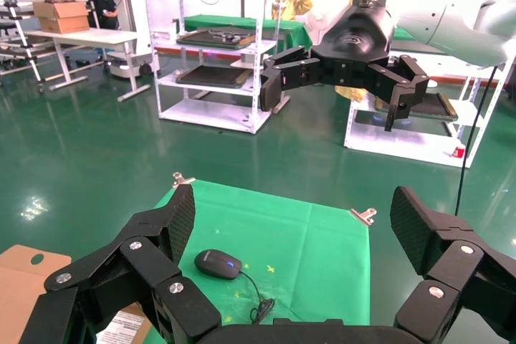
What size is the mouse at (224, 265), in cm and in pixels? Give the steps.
Physical span ≈ 10.1 cm
Edge pixels: (195, 256), (240, 271)
Apparent span = √((240 − 195)² + (271 − 256)²) = 47 px
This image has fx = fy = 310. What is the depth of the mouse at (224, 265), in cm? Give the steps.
Distance from the camera = focal length × physical span / apparent span = 310 × 10.1 / 47 = 66.6 cm
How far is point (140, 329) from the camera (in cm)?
55.3
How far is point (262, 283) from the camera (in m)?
0.668
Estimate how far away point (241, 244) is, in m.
0.761
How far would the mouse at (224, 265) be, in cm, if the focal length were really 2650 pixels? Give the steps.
Distance from the camera = focal length × physical span / apparent span = 2650 × 10.1 / 47 = 569.5 cm
